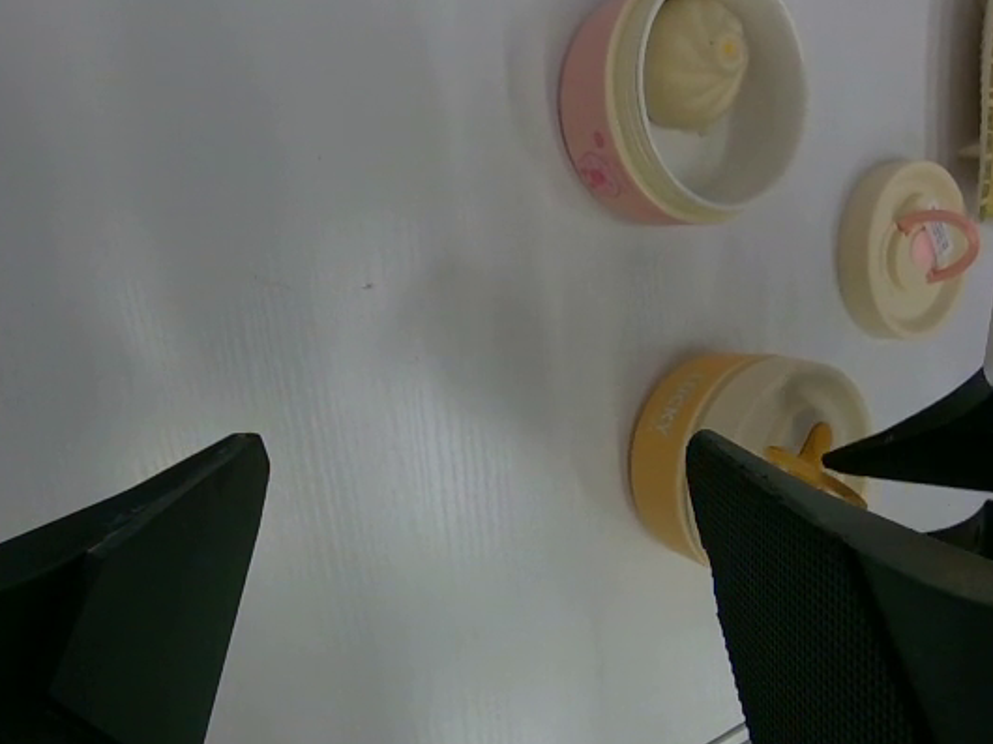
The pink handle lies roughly 43.4 cm from the fingertips.
